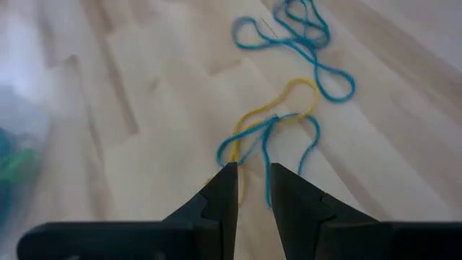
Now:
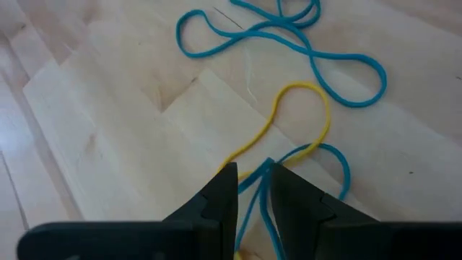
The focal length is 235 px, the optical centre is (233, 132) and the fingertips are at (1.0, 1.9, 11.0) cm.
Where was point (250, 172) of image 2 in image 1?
[259, 123]
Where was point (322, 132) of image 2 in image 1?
[309, 109]
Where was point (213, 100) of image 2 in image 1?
[247, 76]
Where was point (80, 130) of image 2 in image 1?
[146, 74]
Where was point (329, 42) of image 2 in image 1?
[329, 60]
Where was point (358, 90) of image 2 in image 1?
[337, 91]
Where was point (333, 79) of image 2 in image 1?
[324, 81]
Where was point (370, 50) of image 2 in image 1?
[351, 70]
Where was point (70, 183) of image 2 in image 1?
[133, 108]
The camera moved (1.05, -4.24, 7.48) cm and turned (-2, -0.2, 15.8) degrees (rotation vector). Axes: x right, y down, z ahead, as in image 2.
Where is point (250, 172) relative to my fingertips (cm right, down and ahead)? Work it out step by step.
In image 1: (259, 123)
Lens distortion: small
Corrected for the turn = (259, 123) rotated by (2, 0.2, -15.8) degrees = (255, 108)
Parallax in y = 108 - 172 = -64 px
Pixels from centre = 108 - 132 = -24 px
Depth = (focal length * move down - pixels from centre * move ahead) / parallax = (235 * (-4.24) - (-24) * 7.48) / (-64) = (-996.4 - (-179.52)) / (-64) = -816.88 / (-64) = 12.8 cm
Right of the camera = (x - centre x) * depth / focal length = (250 - 233) * 12.8 / 235 = 0.9 cm
Down from the camera = (y - centre y) * depth / focal length = (172 - 132) * 12.8 / 235 = 2.2 cm
Offset = (right, down, depth) - fingertips = (0.9, 2.2, 12.8) - (1.0, 1.9, 11.0) = (-0.1, 0.3, 1.8) cm
Between the fingers? no
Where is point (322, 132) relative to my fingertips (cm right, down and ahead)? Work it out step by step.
In image 1: (309, 109)
Lens distortion: small
Corrected for the turn = (309, 109) rotated by (2, 0.2, -15.8) degrees = (300, 81)
Parallax in y = 81 - 132 = -51 px
Pixels from centre = 81 - 132 = -51 px
Depth = (focal length * move down - pixels from centre * move ahead) / parallax = (235 * (-4.24) - (-51) * 7.48) / (-51) = (-996.4 - (-381.48)) / (-51) = -614.92 / (-51) = 12.1 cm
Right of the camera = (x - centre x) * depth / focal length = (322 - 233) * 12.1 / 235 = 4.6 cm
Down from the camera = (y - centre y) * depth / focal length = (132 - 132) * 12.1 / 235 = 0.0 cm
Offset = (right, down, depth) - fingertips = (4.6, 0.0, 12.1) - (1.0, 1.9, 11.0) = (3.6, -1.9, 1.1) cm
Between the fingers? no
